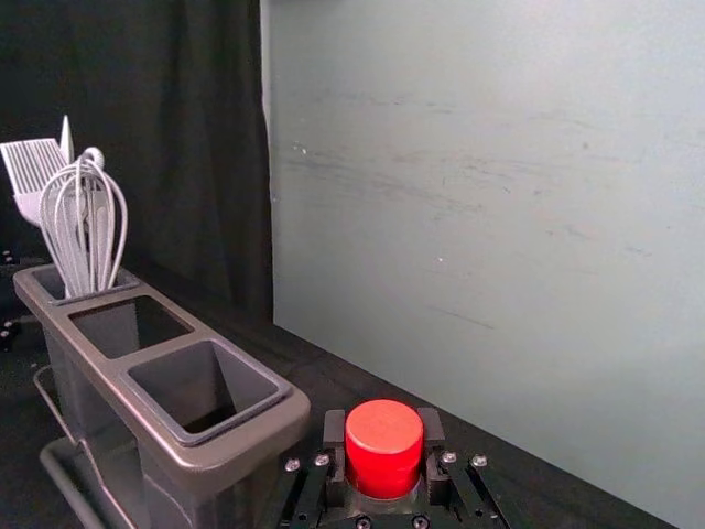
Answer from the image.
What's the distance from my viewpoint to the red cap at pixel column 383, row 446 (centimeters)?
12.7 cm
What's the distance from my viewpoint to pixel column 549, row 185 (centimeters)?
60.2 cm
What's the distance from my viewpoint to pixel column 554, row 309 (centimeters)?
64.0 cm
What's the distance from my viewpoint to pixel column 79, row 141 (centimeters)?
75.4 cm
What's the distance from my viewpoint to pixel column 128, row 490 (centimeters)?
30.9 cm
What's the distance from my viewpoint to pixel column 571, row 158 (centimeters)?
57.6 cm
